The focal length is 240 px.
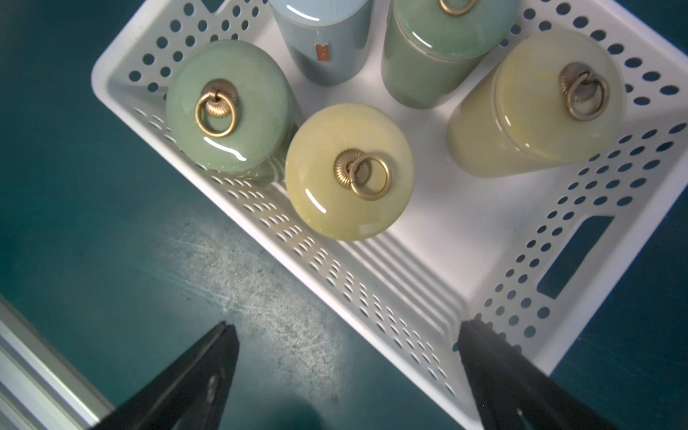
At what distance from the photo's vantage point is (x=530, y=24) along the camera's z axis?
0.613 ft

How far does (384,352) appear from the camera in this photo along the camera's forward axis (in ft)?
0.48

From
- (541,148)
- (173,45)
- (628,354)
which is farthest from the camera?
(628,354)

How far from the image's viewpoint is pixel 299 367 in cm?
23.1

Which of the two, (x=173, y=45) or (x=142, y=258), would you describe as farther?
(x=142, y=258)

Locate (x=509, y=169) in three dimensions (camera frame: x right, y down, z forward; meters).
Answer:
(0.125, -0.026, 0.182)

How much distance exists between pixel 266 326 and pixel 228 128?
0.18m

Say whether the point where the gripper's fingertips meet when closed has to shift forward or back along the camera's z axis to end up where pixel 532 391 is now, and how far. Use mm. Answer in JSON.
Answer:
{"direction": "back", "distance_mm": 34}

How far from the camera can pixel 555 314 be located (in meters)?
0.16

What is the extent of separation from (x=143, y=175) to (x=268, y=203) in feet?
0.46

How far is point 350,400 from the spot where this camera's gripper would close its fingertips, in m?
0.18

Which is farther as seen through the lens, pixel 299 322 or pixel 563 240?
pixel 299 322

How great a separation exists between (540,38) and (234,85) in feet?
0.62

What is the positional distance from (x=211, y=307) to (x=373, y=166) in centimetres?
20.8

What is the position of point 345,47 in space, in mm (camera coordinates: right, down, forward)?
(2, -113, 186)

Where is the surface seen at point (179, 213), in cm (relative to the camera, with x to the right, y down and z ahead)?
(-16.2, 0.7, 23.7)

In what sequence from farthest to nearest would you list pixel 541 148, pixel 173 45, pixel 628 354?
pixel 628 354 > pixel 173 45 > pixel 541 148

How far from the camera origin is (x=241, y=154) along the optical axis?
0.483ft

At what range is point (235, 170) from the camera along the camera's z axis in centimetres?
15.3

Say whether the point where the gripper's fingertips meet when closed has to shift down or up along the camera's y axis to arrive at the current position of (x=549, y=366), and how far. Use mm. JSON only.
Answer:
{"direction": "down", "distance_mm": 45}

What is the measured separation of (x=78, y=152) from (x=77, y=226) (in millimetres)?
69

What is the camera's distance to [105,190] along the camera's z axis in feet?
0.78

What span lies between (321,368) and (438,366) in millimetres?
115

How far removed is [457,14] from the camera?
0.15 metres

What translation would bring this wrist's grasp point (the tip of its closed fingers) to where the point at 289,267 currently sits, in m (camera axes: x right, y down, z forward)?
(-0.034, -0.015, 0.054)

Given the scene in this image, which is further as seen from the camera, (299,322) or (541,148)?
(299,322)

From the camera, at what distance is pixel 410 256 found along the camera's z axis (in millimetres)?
232
